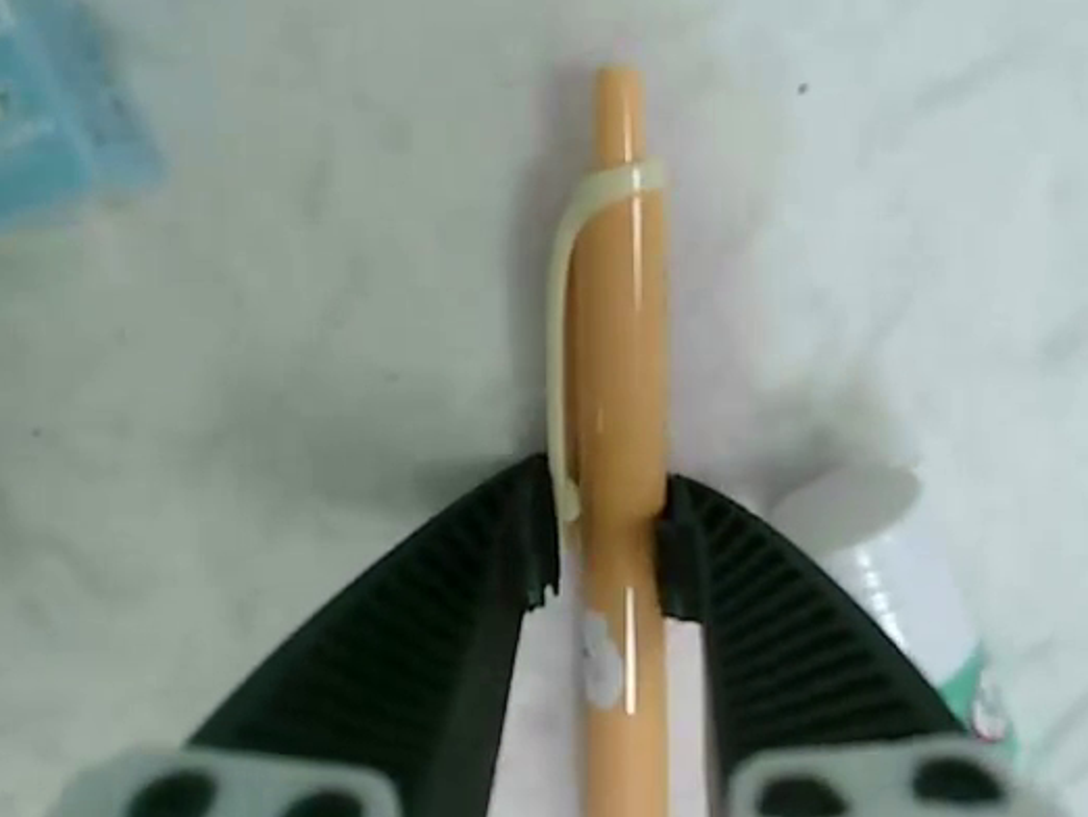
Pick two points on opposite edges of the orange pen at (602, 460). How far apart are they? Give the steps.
True span ≈ 1.5 cm
Opposite edges: (551, 460), (668, 460)
Span in pixels = 668 - 551 = 117 px
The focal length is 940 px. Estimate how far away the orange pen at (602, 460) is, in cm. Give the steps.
Distance = focal length * true span / span in pixels = 940 * 1.5 / 117 = 12.1 cm
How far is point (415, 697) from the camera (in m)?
0.088
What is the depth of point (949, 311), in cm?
12.8
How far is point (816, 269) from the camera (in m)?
0.125
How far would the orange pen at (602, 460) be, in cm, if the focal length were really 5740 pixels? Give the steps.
Distance = focal length * true span / span in pixels = 5740 * 1.5 / 117 = 73.6 cm
